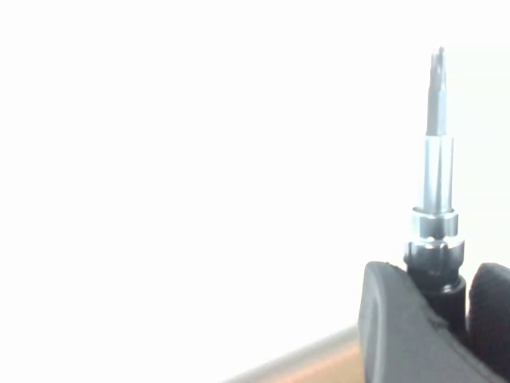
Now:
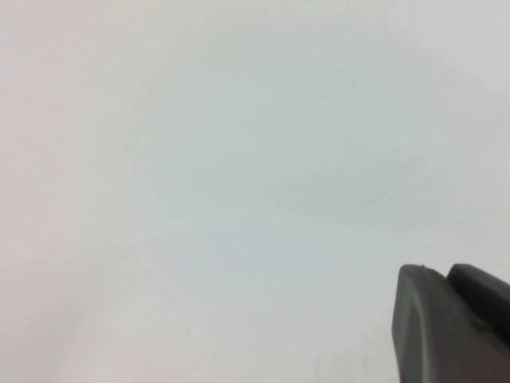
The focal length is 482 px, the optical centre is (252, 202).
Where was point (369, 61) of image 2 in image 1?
out of view
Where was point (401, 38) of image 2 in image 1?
out of view
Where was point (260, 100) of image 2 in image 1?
out of view
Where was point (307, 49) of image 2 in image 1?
out of view
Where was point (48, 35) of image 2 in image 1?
out of view
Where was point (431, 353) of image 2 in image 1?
on the gripper
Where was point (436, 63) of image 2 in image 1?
out of view
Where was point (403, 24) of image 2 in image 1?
out of view
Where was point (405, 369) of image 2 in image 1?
on the gripper
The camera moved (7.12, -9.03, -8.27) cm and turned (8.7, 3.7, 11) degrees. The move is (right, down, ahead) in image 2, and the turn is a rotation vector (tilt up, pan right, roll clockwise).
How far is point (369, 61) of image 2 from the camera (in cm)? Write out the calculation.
Match in image 1: out of view, so can't triangulate
Depth by eye ~ 34.8 cm
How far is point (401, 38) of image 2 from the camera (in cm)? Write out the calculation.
Match in image 1: out of view, so can't triangulate
Depth by eye ~ 34.8 cm
